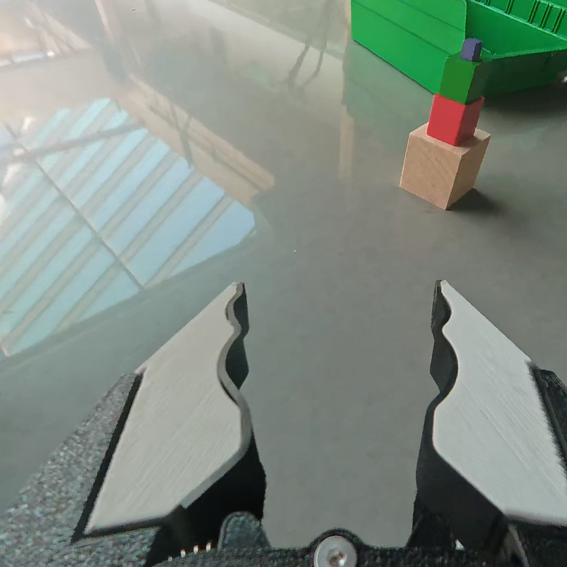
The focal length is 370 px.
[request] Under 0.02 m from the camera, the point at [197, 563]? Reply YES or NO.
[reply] NO
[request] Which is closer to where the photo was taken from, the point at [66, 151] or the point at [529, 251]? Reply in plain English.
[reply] The point at [529, 251], I think.
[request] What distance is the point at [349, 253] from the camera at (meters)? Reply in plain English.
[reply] I'd estimate 0.288 m.
